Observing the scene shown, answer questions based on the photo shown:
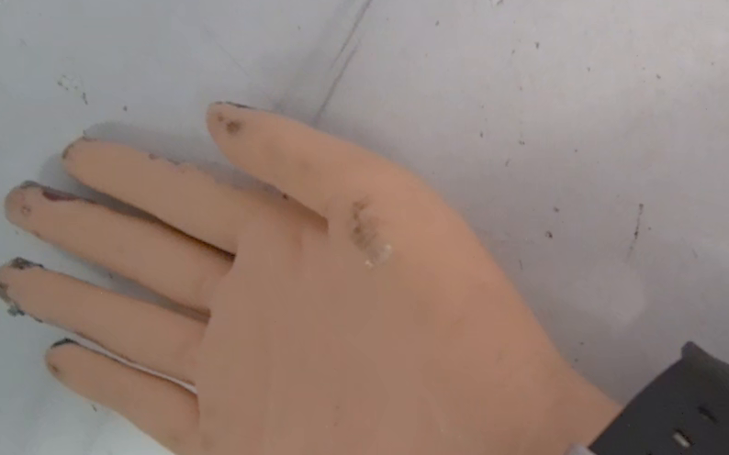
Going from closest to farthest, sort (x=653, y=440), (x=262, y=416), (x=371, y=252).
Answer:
(x=653, y=440)
(x=371, y=252)
(x=262, y=416)

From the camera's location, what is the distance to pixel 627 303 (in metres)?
0.15

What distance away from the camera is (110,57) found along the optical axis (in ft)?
0.69

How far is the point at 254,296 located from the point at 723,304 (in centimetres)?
11.8

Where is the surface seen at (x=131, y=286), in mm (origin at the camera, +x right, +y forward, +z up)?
(-66, 213, -18)

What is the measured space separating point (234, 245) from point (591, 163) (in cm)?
9.5

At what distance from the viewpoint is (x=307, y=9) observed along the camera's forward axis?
0.18 metres

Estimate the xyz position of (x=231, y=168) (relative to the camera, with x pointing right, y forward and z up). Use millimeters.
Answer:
(-34, 196, 15)

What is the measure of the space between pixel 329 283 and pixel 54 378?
121 mm

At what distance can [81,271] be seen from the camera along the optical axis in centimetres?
22.0

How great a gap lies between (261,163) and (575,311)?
3.37 inches

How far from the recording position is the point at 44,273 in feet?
0.70

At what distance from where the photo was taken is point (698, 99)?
141 mm

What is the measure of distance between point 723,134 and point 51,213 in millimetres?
187

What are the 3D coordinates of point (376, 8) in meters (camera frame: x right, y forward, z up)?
(0.005, 0.175, 0.054)

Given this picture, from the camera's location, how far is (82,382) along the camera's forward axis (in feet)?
0.67

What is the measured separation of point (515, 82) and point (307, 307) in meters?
0.07

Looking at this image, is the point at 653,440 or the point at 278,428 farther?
the point at 278,428

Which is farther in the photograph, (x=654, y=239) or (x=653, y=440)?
(x=654, y=239)

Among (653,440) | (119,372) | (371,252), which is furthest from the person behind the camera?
(119,372)

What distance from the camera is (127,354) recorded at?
0.20 m

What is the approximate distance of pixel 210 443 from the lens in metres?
0.17
